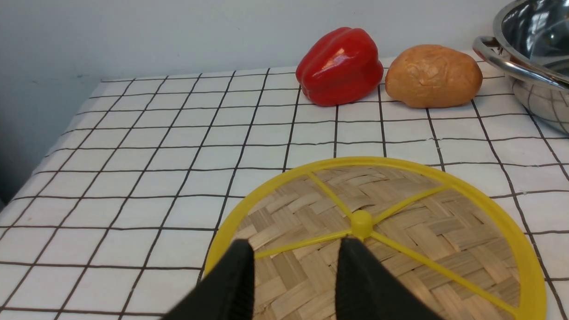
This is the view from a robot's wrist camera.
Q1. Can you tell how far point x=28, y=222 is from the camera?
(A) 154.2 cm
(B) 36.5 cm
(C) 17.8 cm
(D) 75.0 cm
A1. B

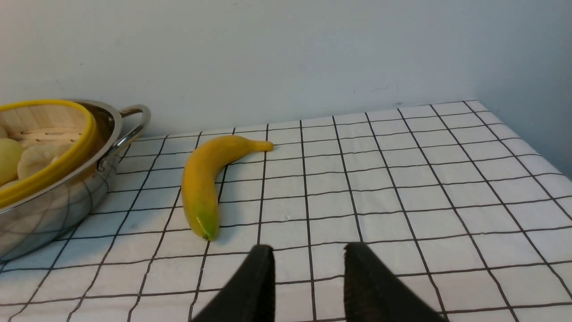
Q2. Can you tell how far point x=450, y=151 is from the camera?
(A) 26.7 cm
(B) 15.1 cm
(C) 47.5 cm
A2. C

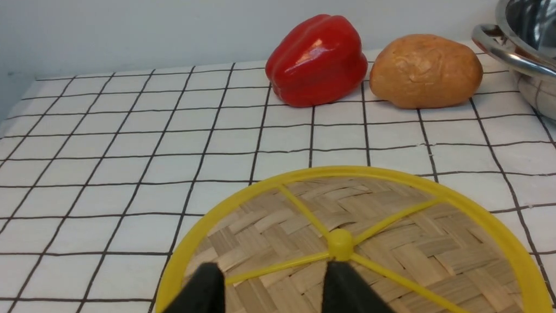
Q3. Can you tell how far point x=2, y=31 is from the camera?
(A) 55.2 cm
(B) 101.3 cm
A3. A

